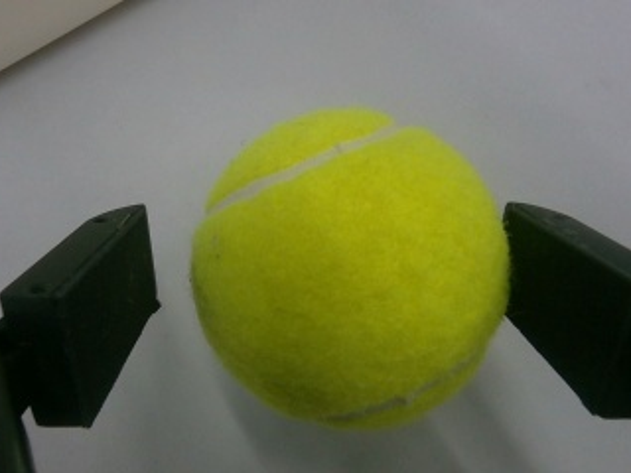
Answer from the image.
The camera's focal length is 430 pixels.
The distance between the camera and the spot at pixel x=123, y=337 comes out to 8.2cm.
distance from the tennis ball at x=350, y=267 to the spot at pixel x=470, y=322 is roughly 2.5cm
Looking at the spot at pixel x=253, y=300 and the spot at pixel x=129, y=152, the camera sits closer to the spot at pixel x=253, y=300.
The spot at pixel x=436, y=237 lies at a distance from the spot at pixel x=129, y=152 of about 11.2cm.
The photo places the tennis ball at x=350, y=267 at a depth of 7.1cm.
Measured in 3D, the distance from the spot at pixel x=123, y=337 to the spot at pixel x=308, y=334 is 3.9cm.
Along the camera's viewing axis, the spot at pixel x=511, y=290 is 9.6cm out.
